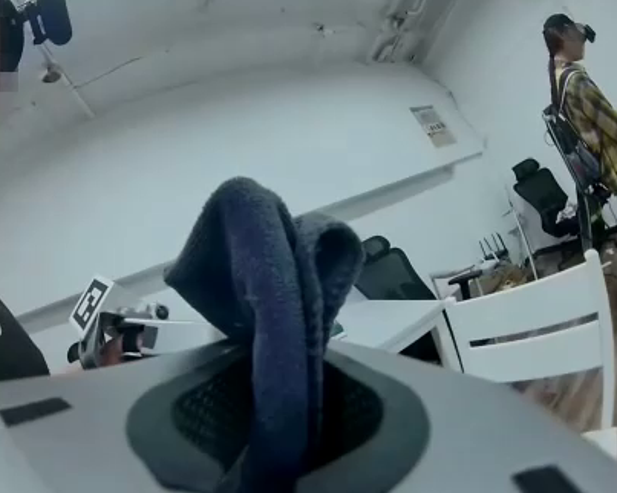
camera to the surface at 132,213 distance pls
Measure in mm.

1338

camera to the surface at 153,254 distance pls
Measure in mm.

1329

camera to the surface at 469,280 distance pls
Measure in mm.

1270

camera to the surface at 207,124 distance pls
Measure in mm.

1596

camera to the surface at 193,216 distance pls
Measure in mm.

1438

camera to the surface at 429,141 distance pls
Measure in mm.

2089

